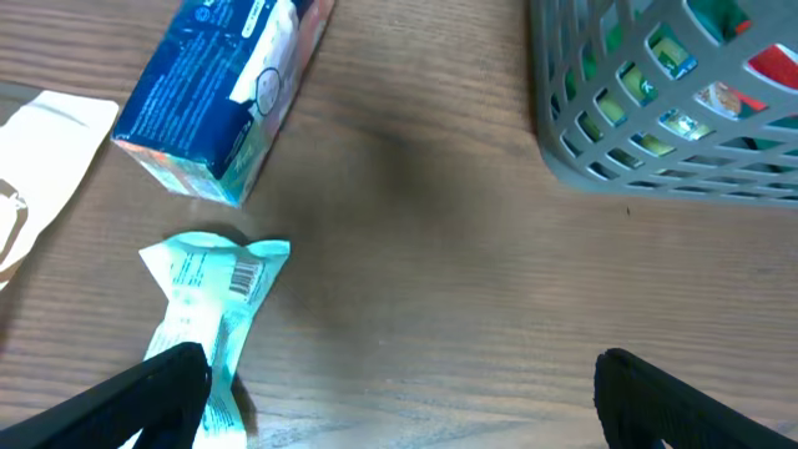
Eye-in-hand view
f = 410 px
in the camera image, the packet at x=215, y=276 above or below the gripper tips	above
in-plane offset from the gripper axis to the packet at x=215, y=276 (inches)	left: 3.9, down: 1.8
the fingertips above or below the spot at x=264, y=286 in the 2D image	below
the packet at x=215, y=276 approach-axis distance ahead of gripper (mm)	110
